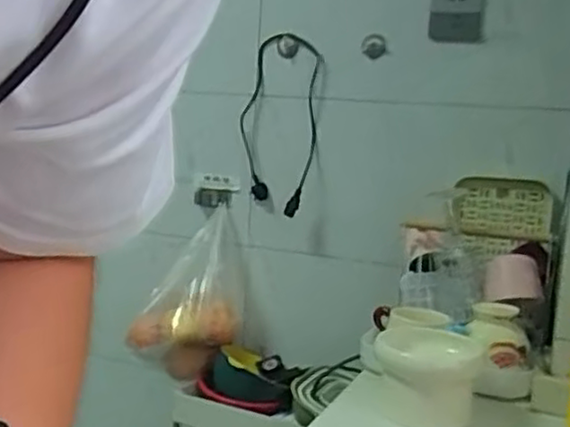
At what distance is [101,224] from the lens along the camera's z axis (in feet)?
1.283

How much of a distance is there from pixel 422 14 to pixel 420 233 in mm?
437

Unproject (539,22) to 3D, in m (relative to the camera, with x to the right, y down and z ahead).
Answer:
(0.463, -0.348, 1.300)

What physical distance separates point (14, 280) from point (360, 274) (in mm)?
946

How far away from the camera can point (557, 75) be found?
4.038 ft

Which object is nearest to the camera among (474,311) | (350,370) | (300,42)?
(474,311)

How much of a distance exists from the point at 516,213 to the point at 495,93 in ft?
0.804

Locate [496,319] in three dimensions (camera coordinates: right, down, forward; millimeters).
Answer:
(304, 153, 1023)

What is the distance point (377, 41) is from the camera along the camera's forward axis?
1.429 meters

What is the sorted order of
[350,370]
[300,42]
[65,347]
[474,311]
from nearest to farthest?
[65,347] < [474,311] < [350,370] < [300,42]

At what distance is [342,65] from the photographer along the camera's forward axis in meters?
1.461

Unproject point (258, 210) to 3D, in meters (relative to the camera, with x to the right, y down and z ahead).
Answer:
(-0.057, -0.007, 1.499)

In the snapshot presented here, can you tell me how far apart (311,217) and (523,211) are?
41.8 cm

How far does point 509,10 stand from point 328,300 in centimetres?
62.5

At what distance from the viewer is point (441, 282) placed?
1.165 metres

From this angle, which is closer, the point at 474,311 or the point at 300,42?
the point at 474,311

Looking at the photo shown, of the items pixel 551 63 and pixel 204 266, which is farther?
pixel 204 266

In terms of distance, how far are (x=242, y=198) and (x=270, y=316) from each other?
10.17 inches

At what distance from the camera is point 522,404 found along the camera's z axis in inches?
37.05

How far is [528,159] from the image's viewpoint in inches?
47.93

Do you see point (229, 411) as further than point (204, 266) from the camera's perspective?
No

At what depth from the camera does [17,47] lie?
24.9 cm

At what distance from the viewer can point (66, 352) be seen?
0.401 m
